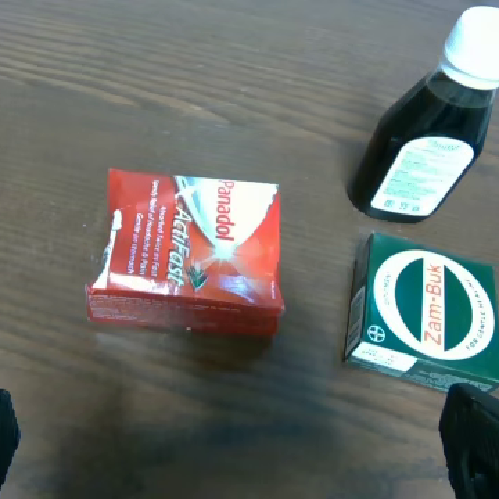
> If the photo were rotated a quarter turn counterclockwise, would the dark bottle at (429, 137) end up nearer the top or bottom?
Top
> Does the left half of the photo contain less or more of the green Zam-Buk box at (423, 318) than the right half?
Less
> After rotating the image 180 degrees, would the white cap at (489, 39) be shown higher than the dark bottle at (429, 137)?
No
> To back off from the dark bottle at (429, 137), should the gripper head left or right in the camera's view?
Left
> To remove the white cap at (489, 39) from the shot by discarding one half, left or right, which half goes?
Right
